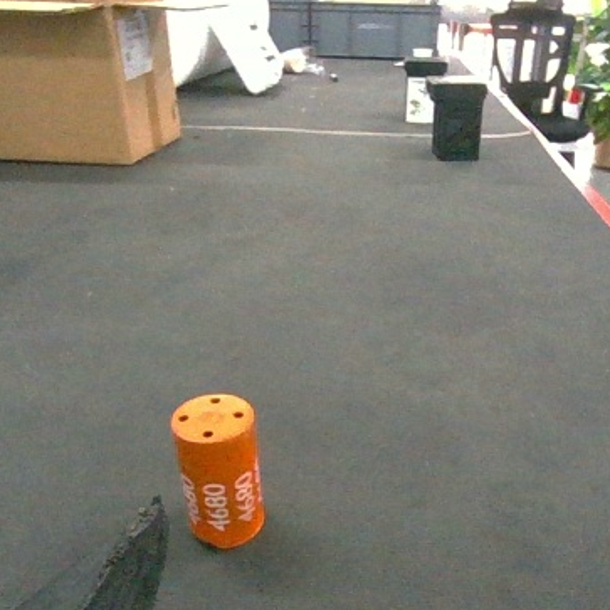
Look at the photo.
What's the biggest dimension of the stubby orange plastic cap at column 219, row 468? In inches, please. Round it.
4
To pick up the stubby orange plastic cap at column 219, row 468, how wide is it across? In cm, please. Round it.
4
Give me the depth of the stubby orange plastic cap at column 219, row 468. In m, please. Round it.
0.36
